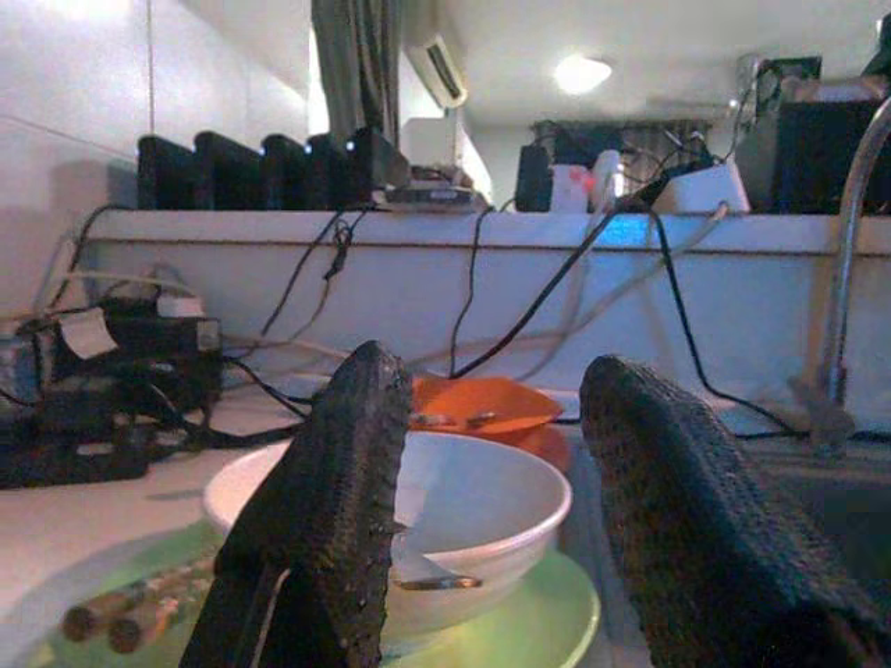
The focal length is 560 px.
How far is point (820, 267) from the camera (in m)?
0.563
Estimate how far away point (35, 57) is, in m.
0.659
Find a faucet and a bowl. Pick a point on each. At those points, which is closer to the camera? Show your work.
Faucet: pixel (830, 430), depth ≈ 51.5 cm
Bowl: pixel (483, 507), depth ≈ 27.7 cm
Depths: 27.7 < 51.5
Closer: bowl
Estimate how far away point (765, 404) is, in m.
0.575
